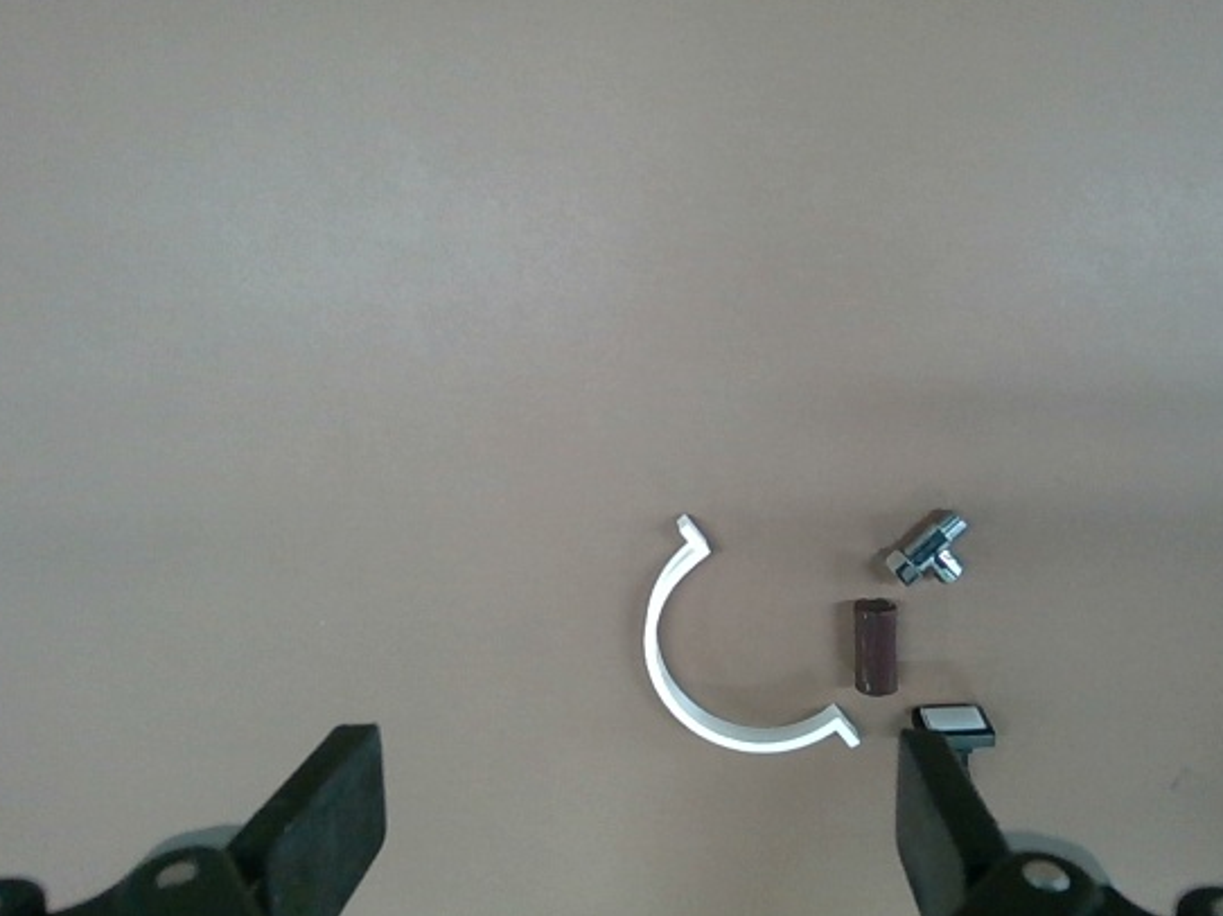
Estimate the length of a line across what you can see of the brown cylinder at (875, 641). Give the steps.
Real size ≈ 6.7 cm
Edge pixels: (875, 599), (875, 696)
Size in pixels = 696 - 599 = 97 px
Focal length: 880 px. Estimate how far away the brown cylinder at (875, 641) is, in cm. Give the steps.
Distance from the camera = focal length × real size / size in pixels = 880 × 6.7 / 97 = 60.8 cm
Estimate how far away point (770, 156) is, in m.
0.568
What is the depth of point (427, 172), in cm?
56.9
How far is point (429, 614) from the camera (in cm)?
61.5
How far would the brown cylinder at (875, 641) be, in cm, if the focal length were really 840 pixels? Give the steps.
Distance from the camera = focal length × real size / size in pixels = 840 × 6.7 / 97 = 58.0 cm
